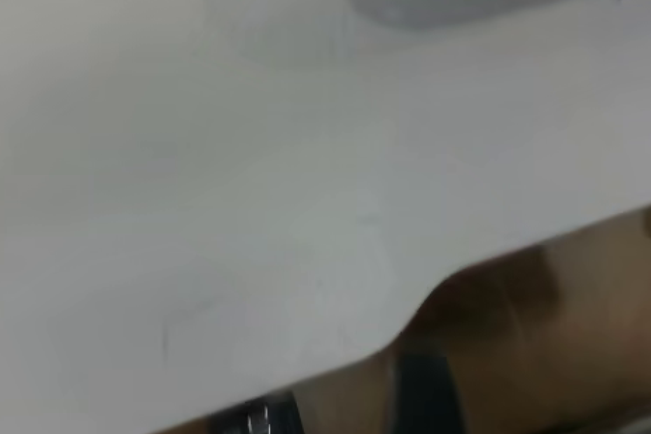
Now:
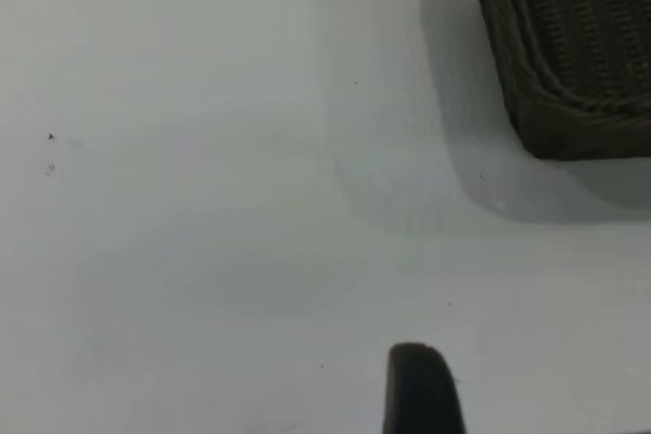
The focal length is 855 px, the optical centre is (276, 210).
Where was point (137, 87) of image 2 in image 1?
out of view
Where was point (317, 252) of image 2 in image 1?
[205, 104]
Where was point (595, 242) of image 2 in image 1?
[496, 36]
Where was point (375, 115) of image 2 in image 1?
out of view
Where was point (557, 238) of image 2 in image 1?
[457, 39]
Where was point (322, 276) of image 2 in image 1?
[215, 130]
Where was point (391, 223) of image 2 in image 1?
[279, 55]
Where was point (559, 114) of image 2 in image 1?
out of view
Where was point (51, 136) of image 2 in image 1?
out of view
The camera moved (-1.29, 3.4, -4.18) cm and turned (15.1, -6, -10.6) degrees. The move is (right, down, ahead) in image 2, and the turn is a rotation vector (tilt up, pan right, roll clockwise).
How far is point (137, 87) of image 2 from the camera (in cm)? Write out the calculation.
Same point in image 1: out of view, so can't triangulate
Depth ≈ 51.3 cm
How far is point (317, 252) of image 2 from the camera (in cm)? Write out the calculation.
Same point in image 1: (205, 104)
Lens distortion: small
Corrected for the turn = (205, 104) rotated by (-15.1, 6, 10.6) degrees = (294, 327)
Disparity in y = 327 - 252 = 75 px
Pixels from centre = 327 - 210 = 117 px
Depth = (focal length · move down - pixels from centre · move ahead) / disparity = (855 · 3.4 - 117 · (-4.18)) / 75 = (2907 - (-489.06)) / 75 = 3396.06 / 75 = 45.3 cm
